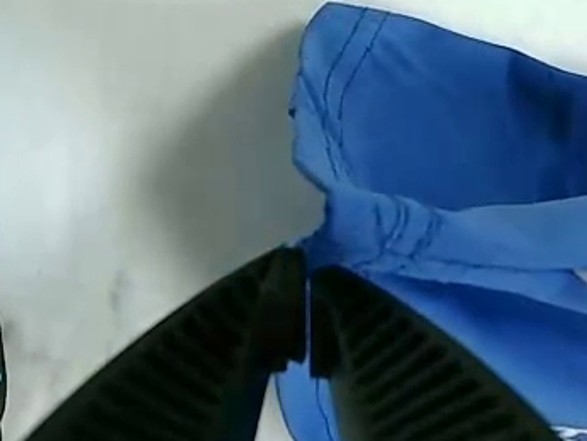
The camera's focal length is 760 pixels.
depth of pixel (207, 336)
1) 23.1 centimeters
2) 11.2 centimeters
2) 11.2 centimeters
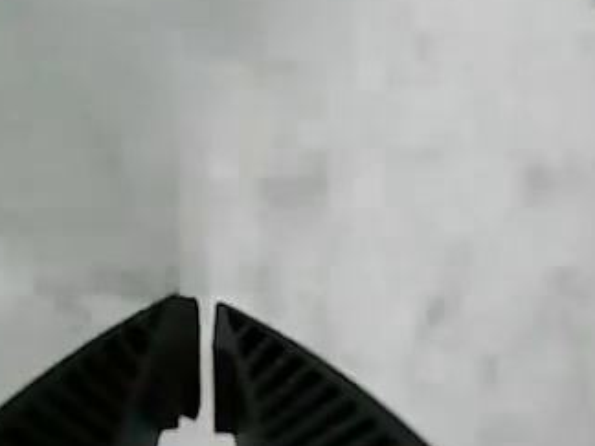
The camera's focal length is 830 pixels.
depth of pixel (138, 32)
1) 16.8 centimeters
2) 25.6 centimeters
1) 16.8 centimeters
